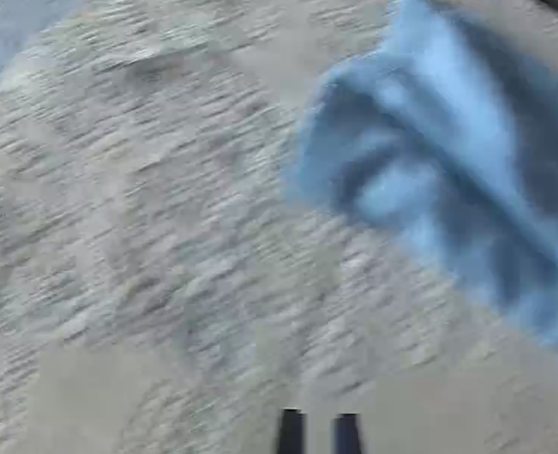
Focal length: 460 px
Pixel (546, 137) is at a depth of 238 millimeters.
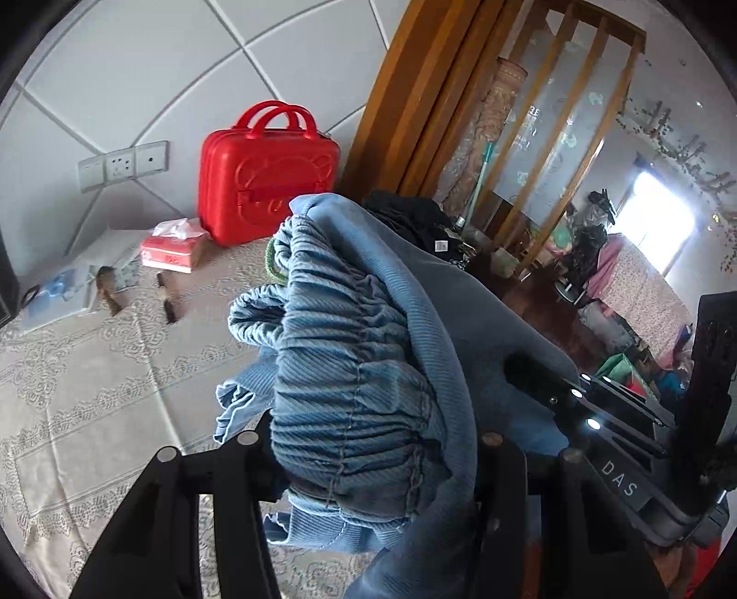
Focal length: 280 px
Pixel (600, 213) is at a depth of 2647 millimeters.
